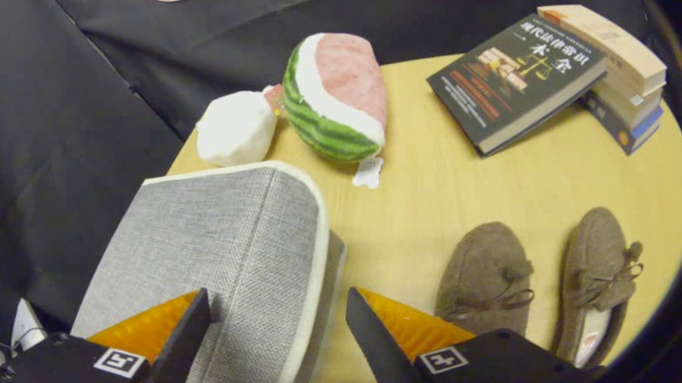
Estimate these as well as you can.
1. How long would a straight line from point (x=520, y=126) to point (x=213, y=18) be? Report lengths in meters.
approx. 0.729 m
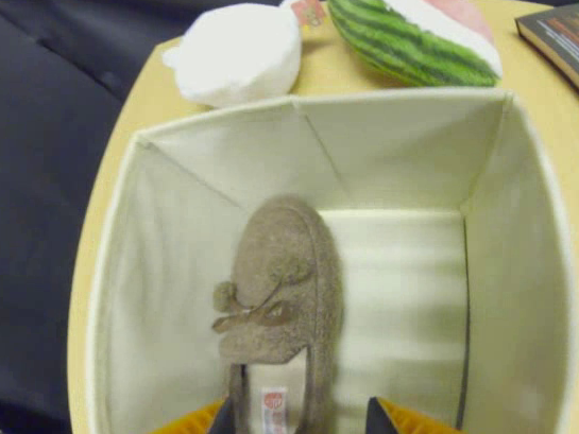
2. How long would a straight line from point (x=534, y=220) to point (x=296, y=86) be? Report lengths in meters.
approx. 0.334 m
